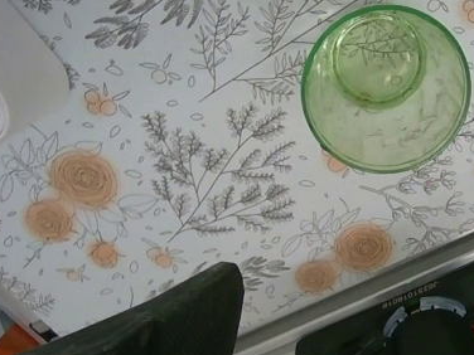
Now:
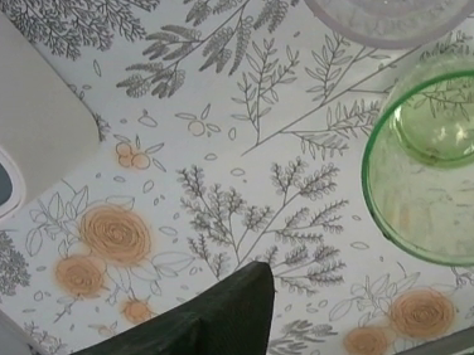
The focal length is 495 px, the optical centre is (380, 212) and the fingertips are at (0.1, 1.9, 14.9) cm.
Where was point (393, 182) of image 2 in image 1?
[333, 123]
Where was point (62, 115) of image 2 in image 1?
[36, 61]
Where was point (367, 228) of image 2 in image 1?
[312, 167]
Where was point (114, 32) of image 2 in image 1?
out of view
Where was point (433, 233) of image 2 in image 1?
[368, 169]
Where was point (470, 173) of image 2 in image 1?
[398, 112]
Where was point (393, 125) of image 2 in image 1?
[331, 71]
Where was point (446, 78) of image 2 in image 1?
[374, 29]
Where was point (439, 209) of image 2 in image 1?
[372, 146]
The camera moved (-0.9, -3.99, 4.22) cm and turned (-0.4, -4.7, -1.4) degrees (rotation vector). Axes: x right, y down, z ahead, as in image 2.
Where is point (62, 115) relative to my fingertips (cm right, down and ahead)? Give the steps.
Same point in image 1: (36, 61)
Lens distortion: small
Corrected for the turn = (36, 61) rotated by (0.4, 4.7, 1.4) degrees = (96, 57)
Parallax in y = 57 - 115 = -58 px
Pixels from centre = 57 - 212 = -155 px
Depth = (focal length · move down - pixels from centre · move ahead) / parallax = (495 · (-3.99) - (-155) · 4.22) / (-58) = (-1975.05 - (-654.1)) / (-58) = -1320.95 / (-58) = 22.8 cm
Right of the camera ≈ -14.8 cm
Down from the camera ≈ -4.6 cm
Offset = (right, down, depth) - fingertips = (-14.8, -4.6, 22.8) - (0.1, 1.9, 14.9) = (-14.9, -6.5, 7.9) cm
Between the fingers? no
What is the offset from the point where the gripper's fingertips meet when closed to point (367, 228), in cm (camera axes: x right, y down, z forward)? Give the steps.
Same point in image 1: (312, 167)
Lens distortion: small
Corrected for the turn = (312, 167) rotated by (0.4, 4.7, 1.4) degrees = (354, 163)
Parallax in y = 163 - 228 = -65 px
Pixels from centre = 163 - 212 = -49 px
Depth = (focal length · move down - pixels from centre · move ahead) / parallax = (495 · (-3.99) - (-49) · 4.22) / (-65) = (-1975.05 - (-206.78)) / (-65) = -1768.27 / (-65) = 27.2 cm
Right of the camera = (x - centre x) · depth / focal length = (367 - 380) · 27.2 / 495 = -0.7 cm
Down from the camera = (y - centre y) · depth / focal length = (228 - 212) · 27.2 / 495 = 0.9 cm
Offset = (right, down, depth) - fingertips = (-0.7, 0.9, 27.2) - (0.1, 1.9, 14.9) = (-0.8, -1.0, 12.3) cm
Between the fingers? no
